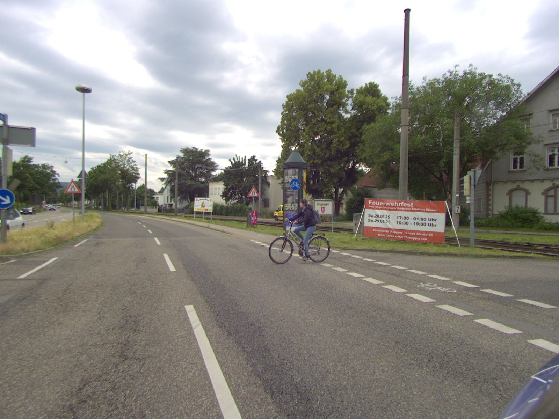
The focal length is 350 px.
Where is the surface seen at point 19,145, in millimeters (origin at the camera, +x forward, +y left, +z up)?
(10526, 8175, 1928)

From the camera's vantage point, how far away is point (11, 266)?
8.22 m

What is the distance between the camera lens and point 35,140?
35.4ft

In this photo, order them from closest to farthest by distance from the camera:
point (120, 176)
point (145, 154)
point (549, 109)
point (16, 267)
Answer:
point (16, 267) < point (549, 109) < point (145, 154) < point (120, 176)

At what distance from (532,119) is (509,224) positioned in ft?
37.4

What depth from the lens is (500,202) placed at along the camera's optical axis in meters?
38.0

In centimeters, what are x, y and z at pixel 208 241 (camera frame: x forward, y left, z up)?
(1465, 302, -132)

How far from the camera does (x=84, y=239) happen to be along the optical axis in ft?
50.3

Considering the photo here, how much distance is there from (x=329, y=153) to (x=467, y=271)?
4425 cm

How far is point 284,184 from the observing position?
23.0 meters

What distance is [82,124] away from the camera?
83.0 feet

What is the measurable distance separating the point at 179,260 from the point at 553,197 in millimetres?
38528

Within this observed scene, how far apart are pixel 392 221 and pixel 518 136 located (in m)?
20.8

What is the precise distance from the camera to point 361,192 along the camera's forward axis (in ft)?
147

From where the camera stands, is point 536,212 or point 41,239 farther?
point 536,212

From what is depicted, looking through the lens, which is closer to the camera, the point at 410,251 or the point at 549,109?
the point at 410,251

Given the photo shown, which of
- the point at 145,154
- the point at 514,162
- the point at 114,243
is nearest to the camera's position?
the point at 114,243

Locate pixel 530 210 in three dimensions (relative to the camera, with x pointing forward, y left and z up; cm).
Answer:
(3226, -2250, -3)

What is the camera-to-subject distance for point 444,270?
851 centimetres

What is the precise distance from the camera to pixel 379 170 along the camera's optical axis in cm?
4085

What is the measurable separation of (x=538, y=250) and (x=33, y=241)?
1971 centimetres

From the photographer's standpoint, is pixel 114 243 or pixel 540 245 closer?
pixel 114 243

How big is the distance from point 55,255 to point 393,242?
12301mm
